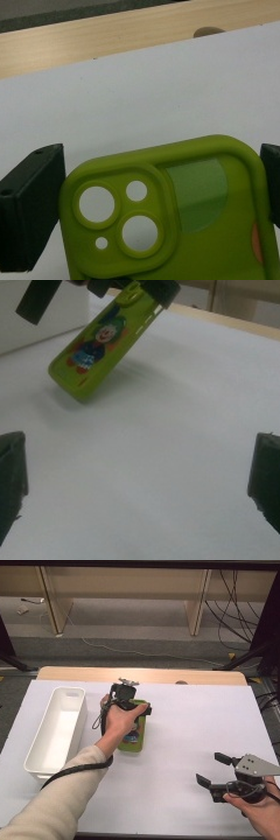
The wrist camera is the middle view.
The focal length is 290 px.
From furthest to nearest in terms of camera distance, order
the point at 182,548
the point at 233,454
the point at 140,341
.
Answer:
the point at 140,341, the point at 233,454, the point at 182,548

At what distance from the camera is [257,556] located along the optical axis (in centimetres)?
19.2

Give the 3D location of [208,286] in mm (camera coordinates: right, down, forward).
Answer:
(398, -796, 1803)

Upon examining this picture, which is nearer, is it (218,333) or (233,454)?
(233,454)

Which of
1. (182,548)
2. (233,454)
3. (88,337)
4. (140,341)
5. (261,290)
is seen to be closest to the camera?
(182,548)

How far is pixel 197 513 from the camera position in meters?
0.215

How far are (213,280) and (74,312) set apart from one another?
156.4 centimetres

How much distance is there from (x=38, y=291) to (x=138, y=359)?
16.1 cm

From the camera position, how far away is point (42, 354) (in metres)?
0.400

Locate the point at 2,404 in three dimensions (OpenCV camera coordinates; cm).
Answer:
(-15.2, -1.7, 30.9)

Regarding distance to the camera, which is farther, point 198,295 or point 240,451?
point 198,295

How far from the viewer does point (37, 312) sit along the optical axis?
26.9 cm

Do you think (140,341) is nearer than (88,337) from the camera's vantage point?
No

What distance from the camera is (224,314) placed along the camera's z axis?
1.951m

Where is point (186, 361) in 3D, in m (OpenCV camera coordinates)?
(0.059, -0.075, 0.387)

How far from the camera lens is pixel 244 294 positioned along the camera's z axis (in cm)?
174.2

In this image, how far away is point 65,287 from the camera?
408 mm

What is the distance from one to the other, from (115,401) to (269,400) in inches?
6.46

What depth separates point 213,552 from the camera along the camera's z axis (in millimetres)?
192

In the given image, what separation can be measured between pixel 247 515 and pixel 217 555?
0.041 metres

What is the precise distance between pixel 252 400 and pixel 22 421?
0.242m

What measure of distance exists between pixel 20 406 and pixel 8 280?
165 mm

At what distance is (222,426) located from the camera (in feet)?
0.953
